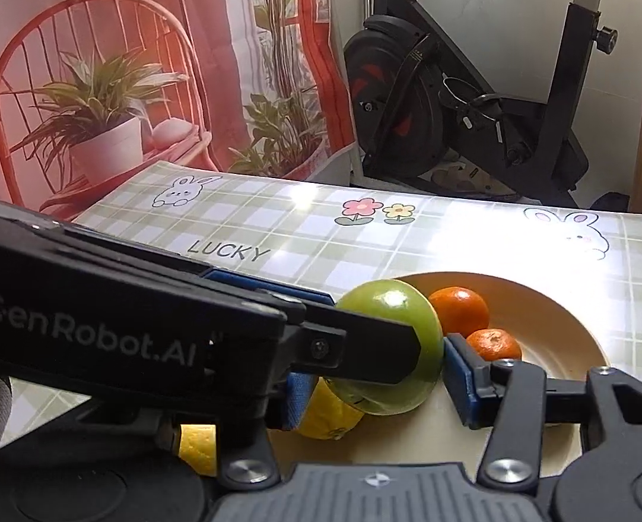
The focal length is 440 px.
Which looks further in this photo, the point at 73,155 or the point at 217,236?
the point at 73,155

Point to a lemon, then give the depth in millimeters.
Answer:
(331, 413), 203 millimeters

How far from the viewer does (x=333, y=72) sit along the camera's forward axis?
111.5 cm

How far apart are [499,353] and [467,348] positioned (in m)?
0.115

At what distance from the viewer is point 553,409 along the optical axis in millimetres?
82

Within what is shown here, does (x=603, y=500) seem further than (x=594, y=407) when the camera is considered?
No

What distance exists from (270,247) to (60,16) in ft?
1.844

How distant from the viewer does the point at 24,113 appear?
1.887ft

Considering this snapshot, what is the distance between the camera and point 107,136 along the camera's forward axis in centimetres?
68.0

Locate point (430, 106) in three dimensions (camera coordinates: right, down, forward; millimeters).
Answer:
(275, -397, 1062)

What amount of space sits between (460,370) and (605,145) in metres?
1.185

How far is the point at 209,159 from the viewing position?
844mm

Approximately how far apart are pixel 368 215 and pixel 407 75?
77.7 cm

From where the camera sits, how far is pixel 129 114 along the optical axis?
693mm

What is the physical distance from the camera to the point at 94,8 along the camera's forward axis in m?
0.585

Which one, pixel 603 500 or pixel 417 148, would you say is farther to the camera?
pixel 417 148

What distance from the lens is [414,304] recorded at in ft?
0.420

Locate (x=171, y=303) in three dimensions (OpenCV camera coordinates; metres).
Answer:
(-0.020, 0.006, 0.058)
